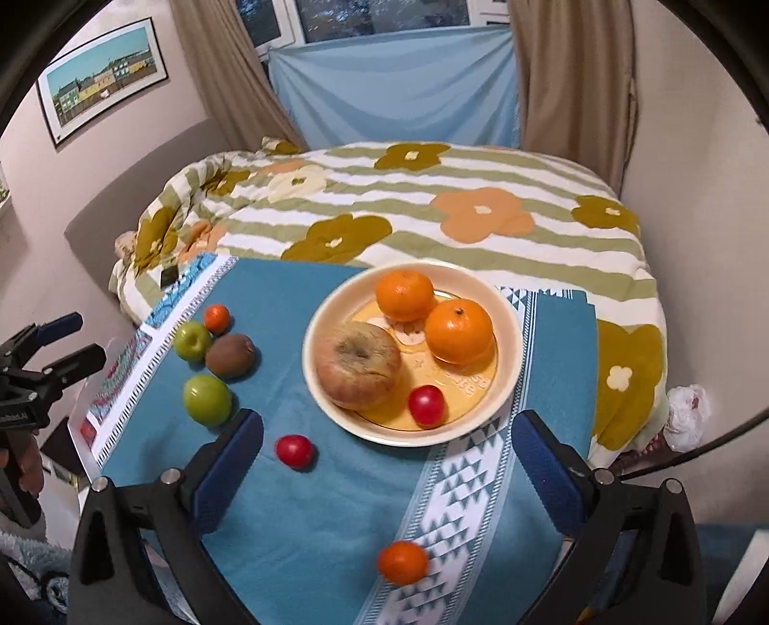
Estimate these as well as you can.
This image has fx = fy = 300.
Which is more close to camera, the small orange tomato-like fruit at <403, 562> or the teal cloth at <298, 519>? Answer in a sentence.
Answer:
In the depth comparison of the small orange tomato-like fruit at <403, 562> and the teal cloth at <298, 519>, the closer one is the small orange tomato-like fruit.
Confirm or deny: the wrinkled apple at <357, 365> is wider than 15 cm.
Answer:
No.
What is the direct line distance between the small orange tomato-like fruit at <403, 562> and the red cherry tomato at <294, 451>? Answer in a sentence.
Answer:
The actual distance between the small orange tomato-like fruit at <403, 562> and the red cherry tomato at <294, 451> is close to 12.5 cm.
